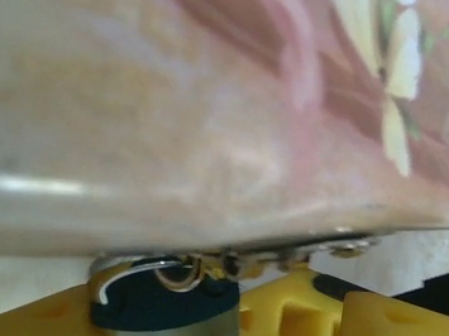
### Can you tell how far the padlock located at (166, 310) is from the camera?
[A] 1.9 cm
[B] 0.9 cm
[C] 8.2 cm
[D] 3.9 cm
C

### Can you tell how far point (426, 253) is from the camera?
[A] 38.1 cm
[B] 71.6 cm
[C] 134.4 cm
A

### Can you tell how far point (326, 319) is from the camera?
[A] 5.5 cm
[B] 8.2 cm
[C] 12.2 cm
C

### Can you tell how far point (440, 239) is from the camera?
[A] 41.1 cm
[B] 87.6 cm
A

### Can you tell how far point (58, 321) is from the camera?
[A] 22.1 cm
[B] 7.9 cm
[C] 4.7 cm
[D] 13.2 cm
B

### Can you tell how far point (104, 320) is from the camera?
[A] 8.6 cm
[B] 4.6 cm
A

